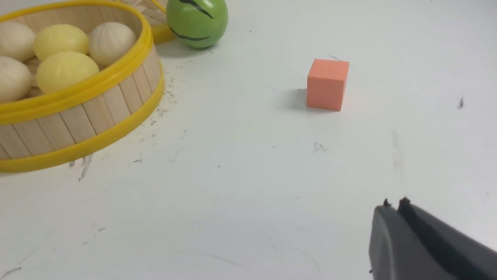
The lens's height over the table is 0.224 metres.
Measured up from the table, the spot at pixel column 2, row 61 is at 0.063 metres.
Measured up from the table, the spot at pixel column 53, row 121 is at 0.045 metres.
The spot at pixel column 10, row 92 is 0.043 metres above the table.
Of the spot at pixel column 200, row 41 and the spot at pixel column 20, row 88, the spot at pixel column 200, row 41 is lower.
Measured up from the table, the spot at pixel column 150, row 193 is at 0.000 metres.
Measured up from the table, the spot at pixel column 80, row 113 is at 0.043 metres.
